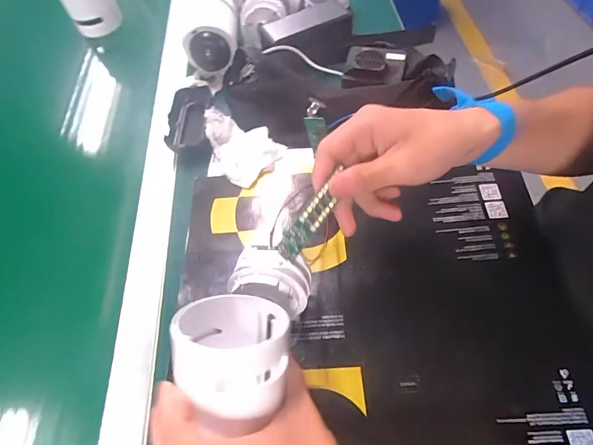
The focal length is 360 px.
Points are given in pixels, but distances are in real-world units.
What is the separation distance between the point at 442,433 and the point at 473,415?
30 mm

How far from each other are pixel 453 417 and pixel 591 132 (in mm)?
257

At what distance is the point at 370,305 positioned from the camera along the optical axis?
343mm

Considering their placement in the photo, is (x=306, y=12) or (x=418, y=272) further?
(x=306, y=12)

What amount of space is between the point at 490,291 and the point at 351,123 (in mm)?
213

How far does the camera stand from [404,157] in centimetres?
24.0

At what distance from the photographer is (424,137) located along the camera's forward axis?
239 millimetres

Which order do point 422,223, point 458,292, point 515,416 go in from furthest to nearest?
point 422,223 > point 458,292 > point 515,416

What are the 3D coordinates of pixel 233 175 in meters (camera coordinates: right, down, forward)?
(-0.075, -0.056, 0.421)

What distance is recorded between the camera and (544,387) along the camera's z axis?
29.5cm

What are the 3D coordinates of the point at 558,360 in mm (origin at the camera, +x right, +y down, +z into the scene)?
(222, 117, 302)

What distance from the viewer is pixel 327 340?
1.074 feet

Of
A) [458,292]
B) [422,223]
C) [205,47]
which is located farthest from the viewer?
[205,47]

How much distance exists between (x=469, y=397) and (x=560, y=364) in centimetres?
8.4

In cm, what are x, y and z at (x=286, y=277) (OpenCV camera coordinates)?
(-0.8, 4.6, 29.3)

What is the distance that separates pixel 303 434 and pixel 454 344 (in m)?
0.17

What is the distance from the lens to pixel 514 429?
0.28 meters

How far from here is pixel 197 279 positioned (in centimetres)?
36.4

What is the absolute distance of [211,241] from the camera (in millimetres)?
387

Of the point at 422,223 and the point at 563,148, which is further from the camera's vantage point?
the point at 422,223

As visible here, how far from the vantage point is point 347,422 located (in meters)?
0.29

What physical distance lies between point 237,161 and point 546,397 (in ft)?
1.23

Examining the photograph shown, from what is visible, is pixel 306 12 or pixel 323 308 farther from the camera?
pixel 306 12
